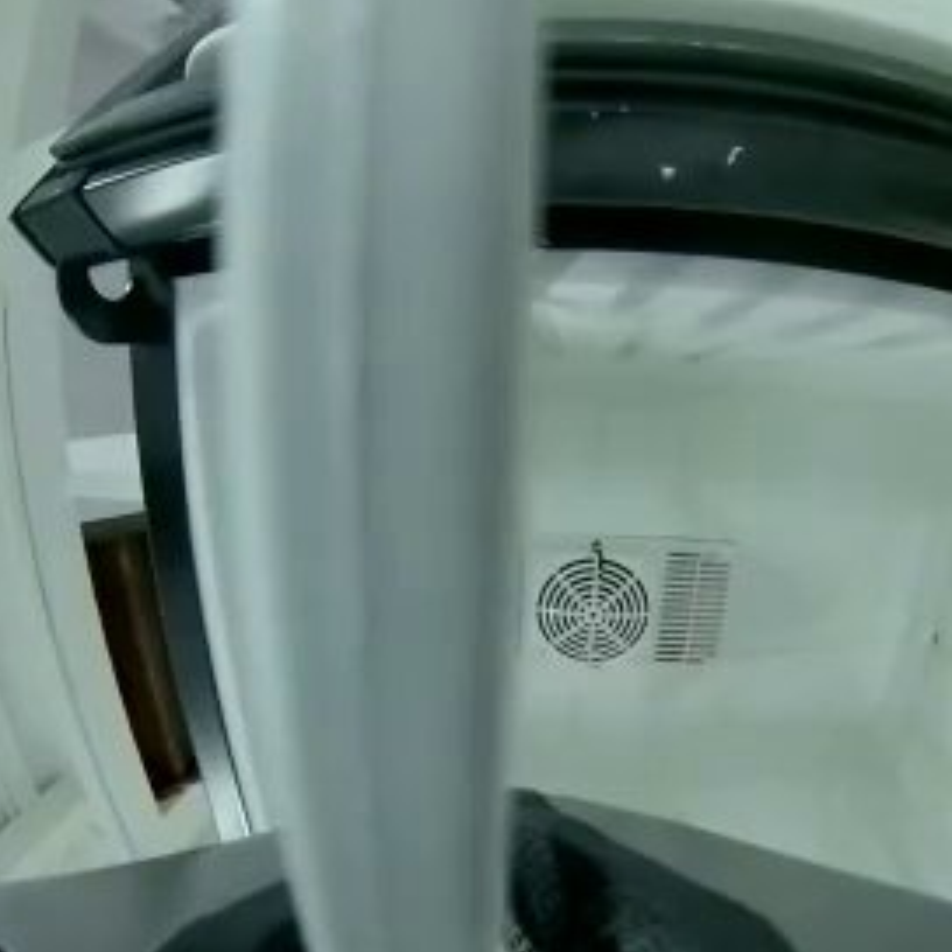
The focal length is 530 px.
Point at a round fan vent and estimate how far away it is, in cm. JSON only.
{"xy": [589, 603], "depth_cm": 35.8}
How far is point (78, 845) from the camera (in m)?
1.402
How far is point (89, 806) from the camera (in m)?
1.475
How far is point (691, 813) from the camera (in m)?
0.380
